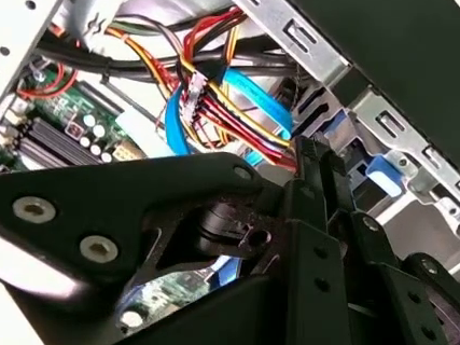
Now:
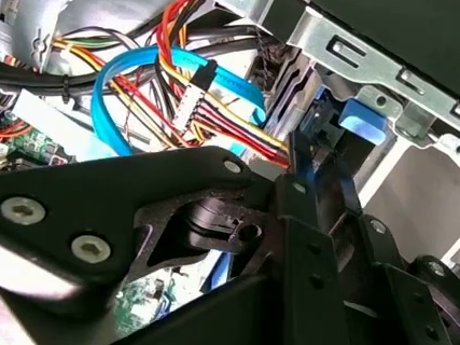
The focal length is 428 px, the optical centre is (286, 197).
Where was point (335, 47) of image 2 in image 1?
[382, 119]
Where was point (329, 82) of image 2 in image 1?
[363, 135]
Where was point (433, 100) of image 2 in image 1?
[445, 174]
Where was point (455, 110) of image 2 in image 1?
[458, 184]
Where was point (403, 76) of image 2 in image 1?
[427, 151]
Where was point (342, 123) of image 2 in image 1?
[368, 174]
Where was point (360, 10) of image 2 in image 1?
[410, 98]
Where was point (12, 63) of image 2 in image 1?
[59, 33]
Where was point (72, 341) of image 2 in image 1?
on the gripper
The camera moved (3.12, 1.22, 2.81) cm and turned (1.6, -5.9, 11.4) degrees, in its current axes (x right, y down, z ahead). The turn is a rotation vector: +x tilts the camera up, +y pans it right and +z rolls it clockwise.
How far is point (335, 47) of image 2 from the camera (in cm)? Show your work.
In image 1: (382, 119)
Lens distortion: small
Corrected for the turn = (382, 119) rotated by (-1.6, 5.9, -11.4) degrees = (412, 107)
Disparity in x = 412 - 335 = 77 px
Pixels from centre = 412 - 286 = 126 px
Depth = (focal length × move right - pixels from centre × move ahead) / disparity = (428 × 3.12 - 126 × 2.81) / 77 = (1335.36 - 354.06) / 77 = 981.3 / 77 = 12.7 cm
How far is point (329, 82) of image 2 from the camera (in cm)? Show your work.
In image 1: (363, 135)
Lens distortion: small
Corrected for the turn = (363, 135) rotated by (-1.6, 5.9, -11.4) degrees = (396, 127)
Disparity in x = 396 - 329 = 67 px
Pixels from centre = 396 - 286 = 110 px
Depth = (focal length × move right - pixels from centre × move ahead) / disparity = (428 × 3.12 - 110 × 2.81) / 67 = (1335.36 - 309.1) / 67 = 1026.26 / 67 = 15.3 cm
